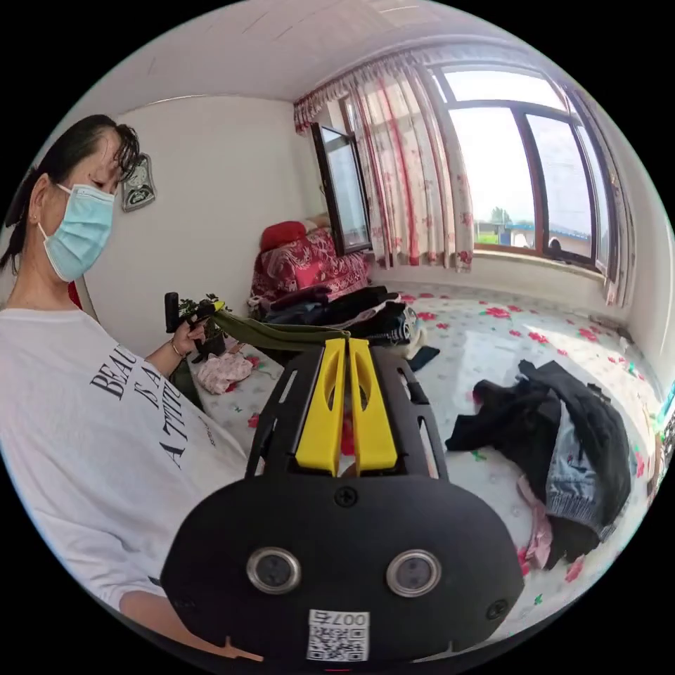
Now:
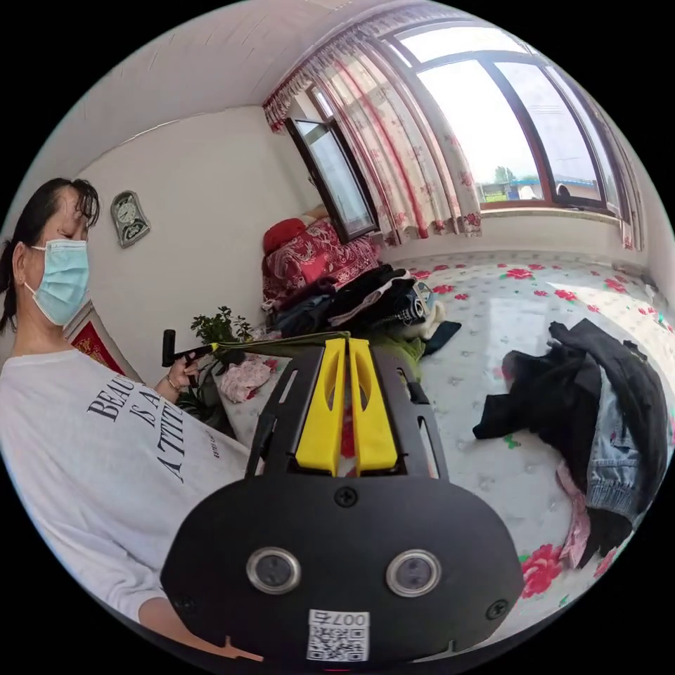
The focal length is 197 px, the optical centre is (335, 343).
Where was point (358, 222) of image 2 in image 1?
[355, 238]
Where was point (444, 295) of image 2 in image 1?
[427, 322]
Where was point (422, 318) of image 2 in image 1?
[407, 340]
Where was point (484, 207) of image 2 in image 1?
[477, 247]
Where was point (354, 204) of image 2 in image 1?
[355, 220]
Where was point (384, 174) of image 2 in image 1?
[391, 199]
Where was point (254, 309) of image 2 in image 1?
[240, 302]
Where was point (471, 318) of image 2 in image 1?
[449, 346]
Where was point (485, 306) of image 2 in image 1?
[463, 337]
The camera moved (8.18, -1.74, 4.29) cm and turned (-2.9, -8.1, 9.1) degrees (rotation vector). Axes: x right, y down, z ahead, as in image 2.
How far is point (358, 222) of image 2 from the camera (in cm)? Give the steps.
Match in image 1: (355, 238)
Lens distortion: too large to triangulate
Depth by eye ≈ 217.6 cm
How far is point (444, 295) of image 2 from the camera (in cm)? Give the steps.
Match in image 1: (427, 322)
Lens distortion: too large to triangulate
Depth by eye ≈ 124.5 cm
